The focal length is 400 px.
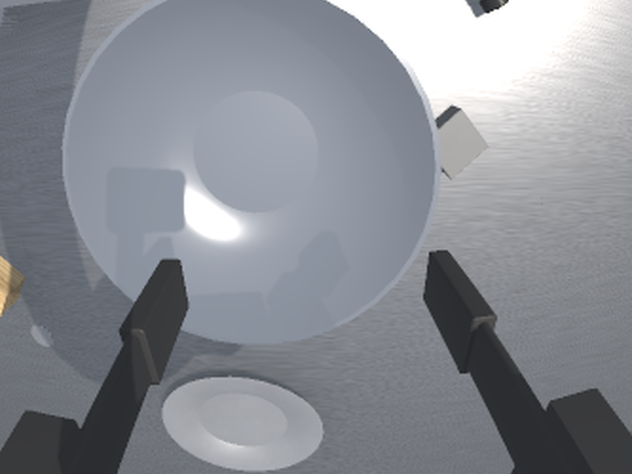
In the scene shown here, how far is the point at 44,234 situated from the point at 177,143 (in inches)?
5.61

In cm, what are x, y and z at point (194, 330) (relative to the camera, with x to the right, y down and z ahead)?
(-6.9, 5.5, 21.8)

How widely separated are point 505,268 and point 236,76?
0.783ft

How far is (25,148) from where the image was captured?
23.2 cm

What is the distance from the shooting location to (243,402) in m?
0.33

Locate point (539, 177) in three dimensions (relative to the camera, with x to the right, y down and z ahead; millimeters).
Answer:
(163, -41, 255)

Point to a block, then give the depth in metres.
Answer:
(458, 141), 0.225 metres

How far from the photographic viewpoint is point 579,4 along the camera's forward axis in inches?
7.88

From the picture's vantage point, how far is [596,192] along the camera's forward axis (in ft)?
0.86

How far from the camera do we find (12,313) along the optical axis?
29.6cm

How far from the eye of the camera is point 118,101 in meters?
0.19

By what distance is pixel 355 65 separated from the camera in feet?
0.62

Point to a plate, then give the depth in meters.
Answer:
(241, 423), 0.347 meters

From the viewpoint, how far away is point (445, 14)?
207mm

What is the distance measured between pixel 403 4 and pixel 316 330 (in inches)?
7.79

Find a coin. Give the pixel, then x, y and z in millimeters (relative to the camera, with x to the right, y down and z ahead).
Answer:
[42,334], at (-253, 96, 303)

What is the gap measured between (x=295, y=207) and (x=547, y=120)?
18.6 cm

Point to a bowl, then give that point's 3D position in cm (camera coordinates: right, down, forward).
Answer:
(253, 158), at (-3.9, -4.8, 23.9)
